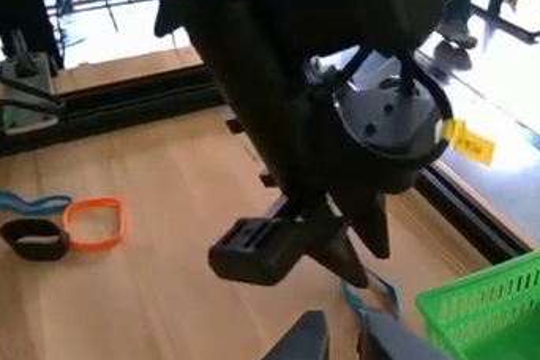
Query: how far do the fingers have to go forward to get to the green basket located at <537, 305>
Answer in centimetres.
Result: About 20.5 cm
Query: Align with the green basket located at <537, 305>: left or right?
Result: Right
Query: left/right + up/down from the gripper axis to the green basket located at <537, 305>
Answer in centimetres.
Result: 14.5 cm right and 10.1 cm down
